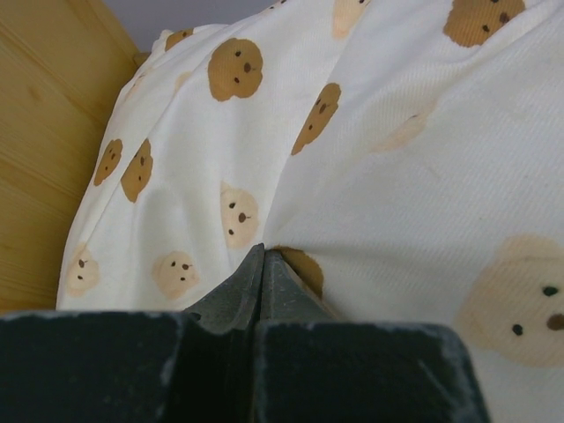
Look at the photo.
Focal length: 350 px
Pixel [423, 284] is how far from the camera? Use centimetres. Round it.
Roughly 12 cm from the viewpoint.
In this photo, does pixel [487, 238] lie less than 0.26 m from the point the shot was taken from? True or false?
true
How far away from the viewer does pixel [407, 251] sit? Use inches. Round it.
Maybe 5 in.
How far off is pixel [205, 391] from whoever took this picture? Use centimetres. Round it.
The camera is 5 cm from pixel [205, 391].
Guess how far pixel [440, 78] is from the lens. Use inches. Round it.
5 in.
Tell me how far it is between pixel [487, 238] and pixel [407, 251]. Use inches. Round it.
Best guess: 1 in.
